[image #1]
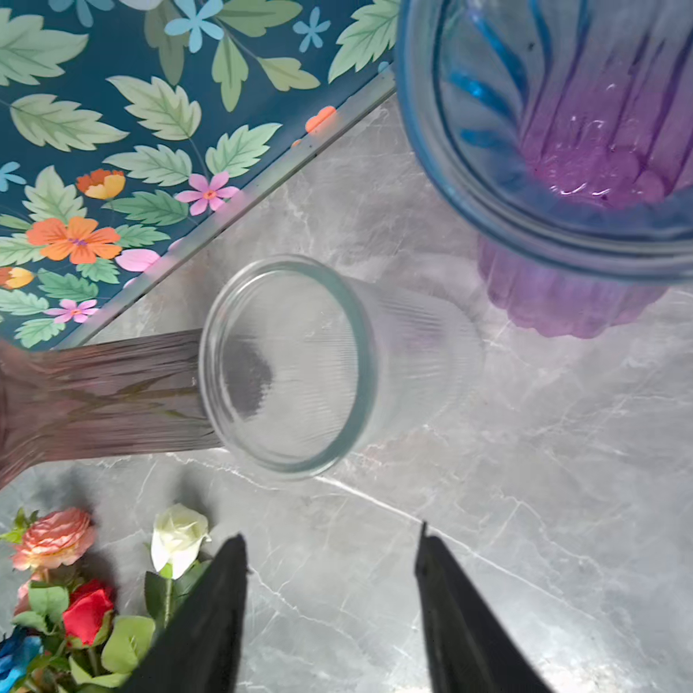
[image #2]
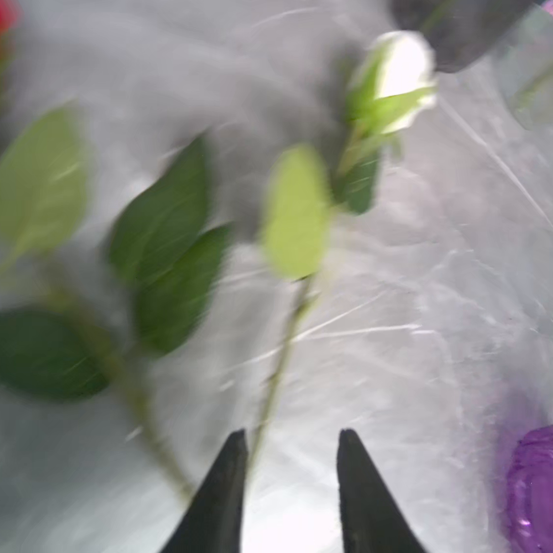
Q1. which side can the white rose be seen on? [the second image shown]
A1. right

